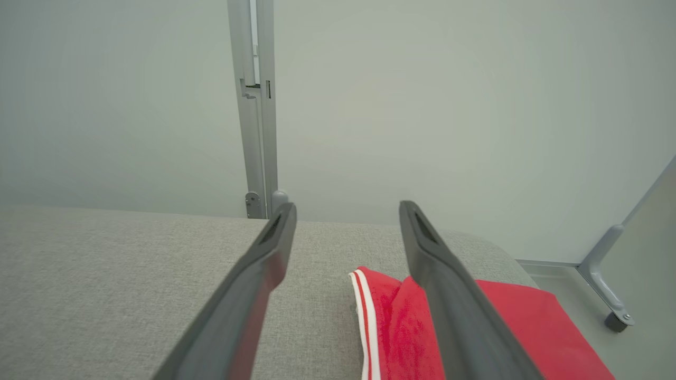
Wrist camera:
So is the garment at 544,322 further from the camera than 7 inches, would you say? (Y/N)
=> Y.
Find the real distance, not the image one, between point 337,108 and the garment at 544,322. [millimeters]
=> Somewhere around 481 millimeters.
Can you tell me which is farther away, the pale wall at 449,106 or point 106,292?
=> The pale wall at 449,106, by depth.
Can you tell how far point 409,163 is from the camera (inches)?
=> 24.7 inches, roughly.
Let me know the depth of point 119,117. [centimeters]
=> It's 55.0 centimeters away.
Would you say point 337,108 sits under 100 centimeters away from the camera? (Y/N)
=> Y.
